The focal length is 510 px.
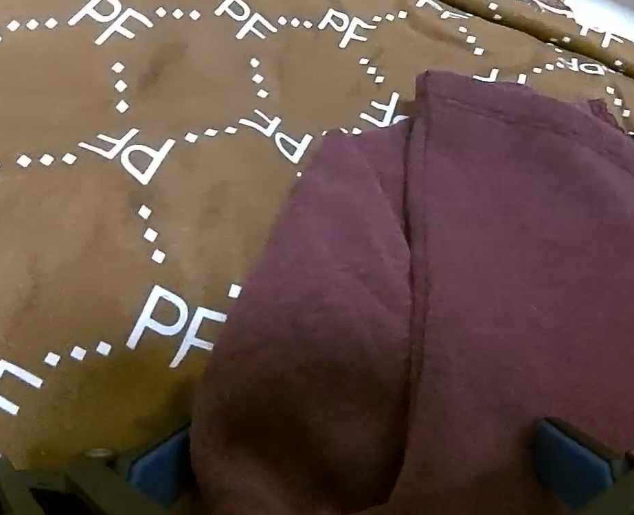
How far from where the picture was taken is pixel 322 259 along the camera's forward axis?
0.517 ft

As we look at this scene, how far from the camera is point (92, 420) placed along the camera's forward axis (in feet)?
0.447

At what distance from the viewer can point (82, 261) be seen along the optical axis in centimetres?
16.0

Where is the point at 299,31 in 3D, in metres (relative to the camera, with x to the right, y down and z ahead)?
(-0.012, -0.127, 0.267)

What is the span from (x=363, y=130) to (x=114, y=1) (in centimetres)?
14.0

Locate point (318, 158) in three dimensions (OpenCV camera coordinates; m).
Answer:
(0.000, -0.039, 0.199)

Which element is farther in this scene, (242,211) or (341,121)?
(341,121)

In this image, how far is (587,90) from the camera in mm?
267

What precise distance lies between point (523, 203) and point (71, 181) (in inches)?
7.06

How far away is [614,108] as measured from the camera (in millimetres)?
262

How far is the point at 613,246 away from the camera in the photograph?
19.1cm

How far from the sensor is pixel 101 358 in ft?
0.489

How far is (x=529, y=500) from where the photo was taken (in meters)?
0.122

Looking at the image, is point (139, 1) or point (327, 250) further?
point (139, 1)

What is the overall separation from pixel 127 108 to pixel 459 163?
144 millimetres

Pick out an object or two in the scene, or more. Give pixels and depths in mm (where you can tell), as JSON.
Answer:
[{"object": "brown bedspread", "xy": [44, 112], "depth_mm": 172}, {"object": "maroon shirt", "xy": [606, 290]}]

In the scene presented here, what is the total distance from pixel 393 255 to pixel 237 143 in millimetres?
88

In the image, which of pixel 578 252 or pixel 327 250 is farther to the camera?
pixel 578 252
